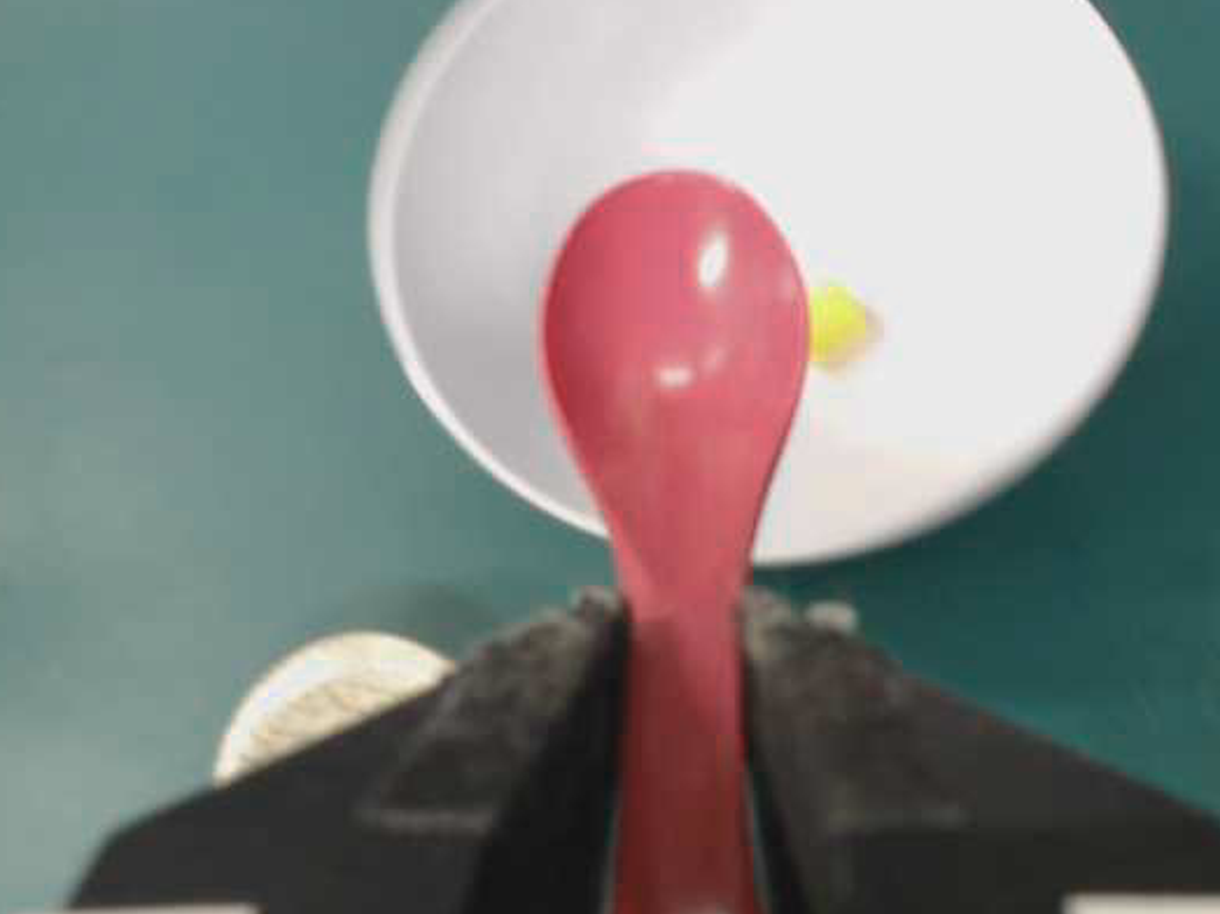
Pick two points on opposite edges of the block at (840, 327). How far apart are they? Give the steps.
Actual size ≈ 1.8 cm
Edge pixels: (839, 285), (842, 362)
Apparent size = sqrt((842 - 839)^2 + (362 - 285)^2) = 77 px
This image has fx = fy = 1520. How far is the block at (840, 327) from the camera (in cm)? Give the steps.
Distance from the camera = focal length * actual size / apparent size = 1520 * 1.8 / 77 = 35.5 cm
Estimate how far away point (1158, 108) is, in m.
0.36
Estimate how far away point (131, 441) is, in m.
0.37
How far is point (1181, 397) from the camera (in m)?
0.35
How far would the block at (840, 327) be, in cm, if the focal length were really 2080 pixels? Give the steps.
Distance from the camera = focal length * actual size / apparent size = 2080 * 1.8 / 77 = 48.6 cm
